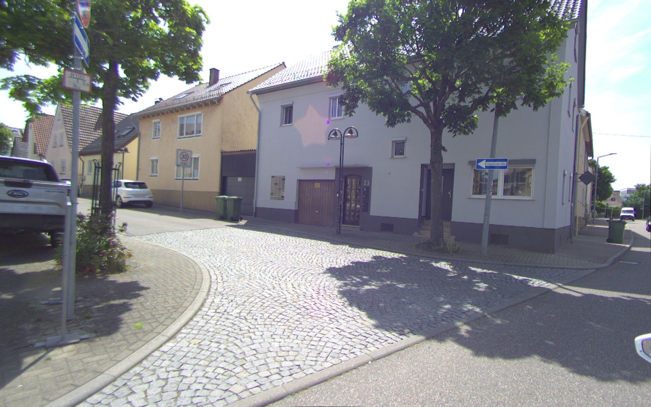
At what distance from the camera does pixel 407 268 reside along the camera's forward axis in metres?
7.20

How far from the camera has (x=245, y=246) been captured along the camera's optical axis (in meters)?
9.04

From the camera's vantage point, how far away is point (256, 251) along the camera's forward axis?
835 cm

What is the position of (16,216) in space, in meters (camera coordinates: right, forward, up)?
(-5.62, 6.02, -0.19)

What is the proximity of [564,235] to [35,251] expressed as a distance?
18.9 m

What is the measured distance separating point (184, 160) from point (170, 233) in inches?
362

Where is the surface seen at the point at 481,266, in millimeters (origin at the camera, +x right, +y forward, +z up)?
(3605, 7828, -1355)

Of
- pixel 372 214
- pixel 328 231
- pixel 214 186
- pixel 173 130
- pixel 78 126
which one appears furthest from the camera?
pixel 78 126

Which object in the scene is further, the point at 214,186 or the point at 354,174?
the point at 214,186

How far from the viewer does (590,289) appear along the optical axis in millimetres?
6302

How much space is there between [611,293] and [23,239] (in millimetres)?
12233

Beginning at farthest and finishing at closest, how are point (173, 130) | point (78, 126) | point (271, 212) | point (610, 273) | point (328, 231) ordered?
point (78, 126) → point (173, 130) → point (271, 212) → point (328, 231) → point (610, 273)

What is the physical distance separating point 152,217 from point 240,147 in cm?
821

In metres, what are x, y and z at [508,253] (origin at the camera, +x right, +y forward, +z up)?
(5.08, 9.41, -1.28)

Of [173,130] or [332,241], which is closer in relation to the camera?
[332,241]

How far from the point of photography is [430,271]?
7083 millimetres

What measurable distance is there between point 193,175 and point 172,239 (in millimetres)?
12703

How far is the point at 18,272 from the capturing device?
505 cm

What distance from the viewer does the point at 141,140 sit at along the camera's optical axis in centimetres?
2512

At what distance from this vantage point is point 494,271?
742 centimetres

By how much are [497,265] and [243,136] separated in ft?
56.4

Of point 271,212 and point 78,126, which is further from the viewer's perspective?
point 78,126

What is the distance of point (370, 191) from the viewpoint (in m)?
13.9
